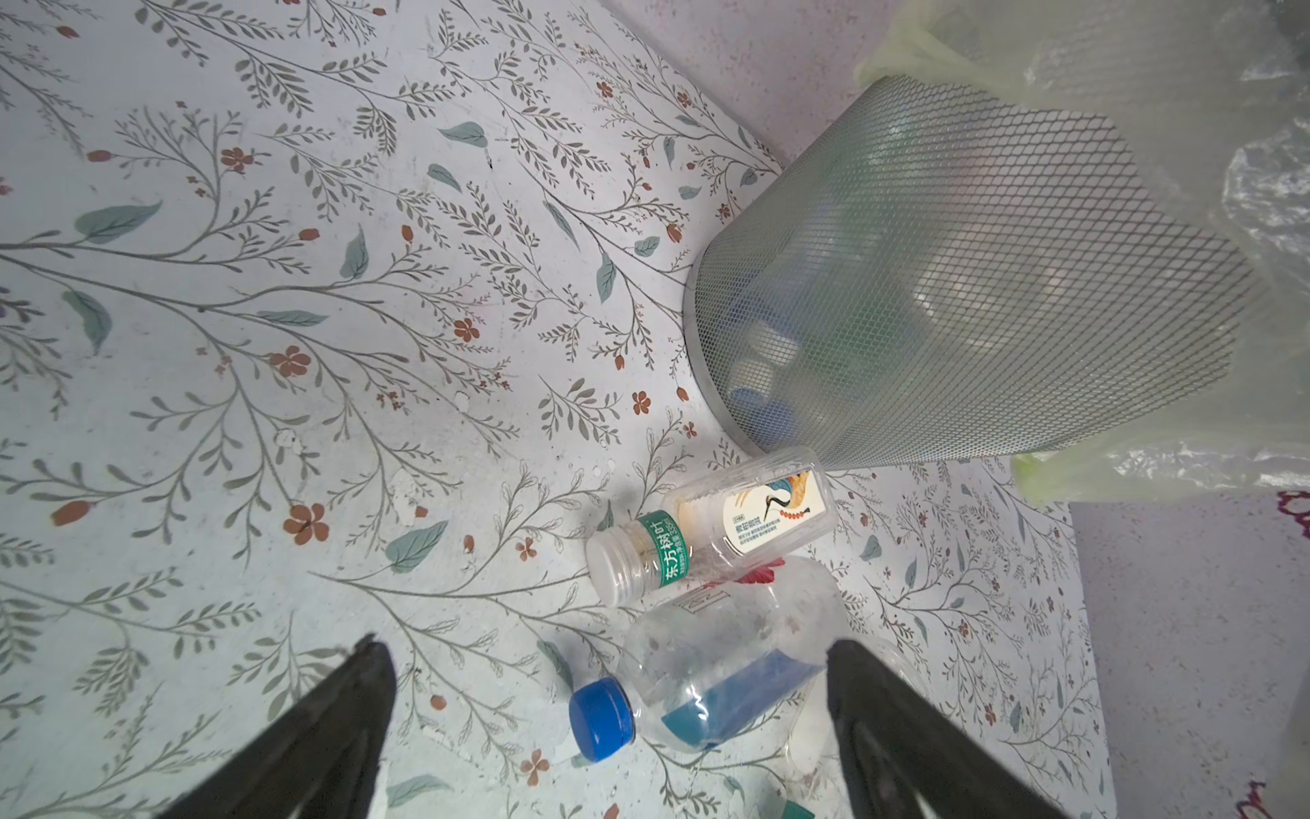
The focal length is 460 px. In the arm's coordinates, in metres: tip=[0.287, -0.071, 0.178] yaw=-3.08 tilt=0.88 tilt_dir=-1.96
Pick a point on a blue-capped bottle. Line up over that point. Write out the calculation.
Blue-capped bottle: at (703, 697)
Going straight down, the gripper lands at: (455, 605)
Gap right in the picture: about 0.111 m
Gap up in the picture: about -0.041 m
Picture right, in the arm's axes = (cos(yaw), sin(yaw)) = (cos(-3.08), sin(-3.08)) = (-0.998, -0.062)
Picture up, in the arm's axes = (-sin(yaw), cos(yaw)) = (0.062, -0.998)
Move = gap right * picture right + gap up * picture up = 0.111 * (-0.998, -0.062) + (-0.041) * (0.062, -0.998) = (-0.113, 0.034) m
Goal = tip + move = (0.287, -0.071) + (-0.113, 0.034) = (0.174, -0.037) m
Length of the move = sqrt((-0.113)^2 + 0.034^2) = 0.118 m
Already lined up (within 0.02 m)? 0.118 >= 0.02, so no
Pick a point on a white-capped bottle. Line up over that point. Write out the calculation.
White-capped bottle: at (744, 516)
Going straight down, the gripper lands at: (455, 605)
Gap right in the picture: about 0.150 m
Gap up in the picture: about 0.044 m
Picture right, in the arm's axes = (cos(yaw), sin(yaw)) = (cos(-3.08), sin(-3.08)) = (-0.998, -0.062)
Picture up, in the arm's axes = (-sin(yaw), cos(yaw)) = (0.062, -0.998)
Move = gap right * picture right + gap up * picture up = 0.150 * (-0.998, -0.062) + 0.044 * (0.062, -0.998) = (-0.147, -0.053) m
Goal = tip + move = (0.287, -0.071) + (-0.147, -0.053) = (0.140, -0.124) m
Length of the move = sqrt((-0.147)^2 + (-0.053)^2) = 0.156 m
Already lined up (within 0.02 m)? 0.156 >= 0.02, so no
